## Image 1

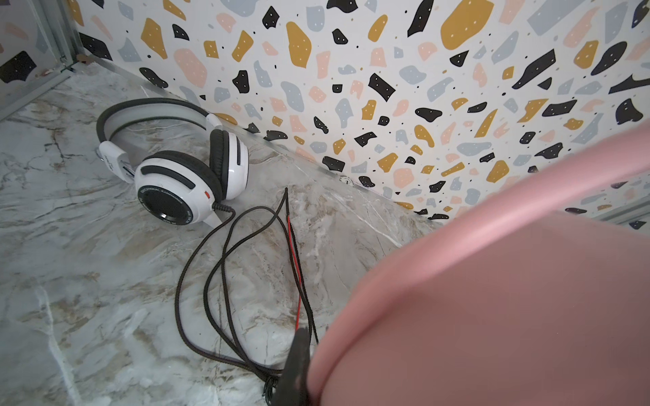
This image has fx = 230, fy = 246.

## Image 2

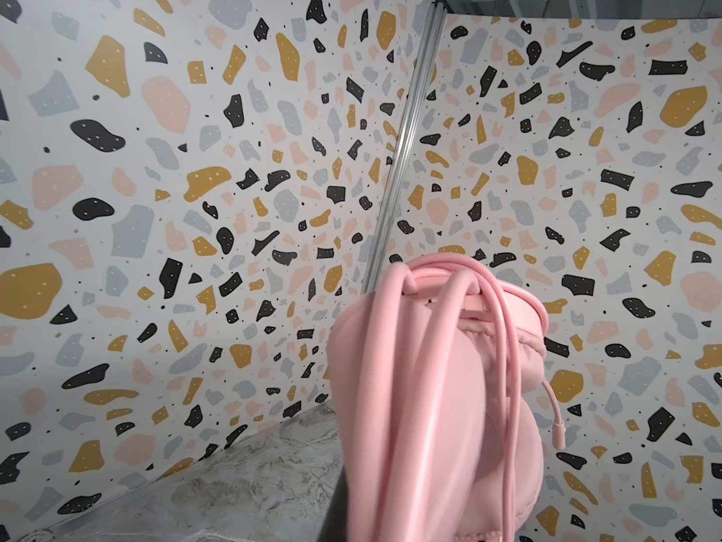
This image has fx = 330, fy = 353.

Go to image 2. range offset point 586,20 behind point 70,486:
4.6 inches
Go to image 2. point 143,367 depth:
20.9 inches
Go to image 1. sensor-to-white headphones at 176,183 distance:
10.7 inches
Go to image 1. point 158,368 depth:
10.1 inches
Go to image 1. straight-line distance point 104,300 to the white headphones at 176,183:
5.9 inches
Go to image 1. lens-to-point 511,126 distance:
17.5 inches
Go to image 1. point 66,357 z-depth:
9.0 inches
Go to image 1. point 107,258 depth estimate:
11.1 inches
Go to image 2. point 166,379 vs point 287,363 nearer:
point 166,379
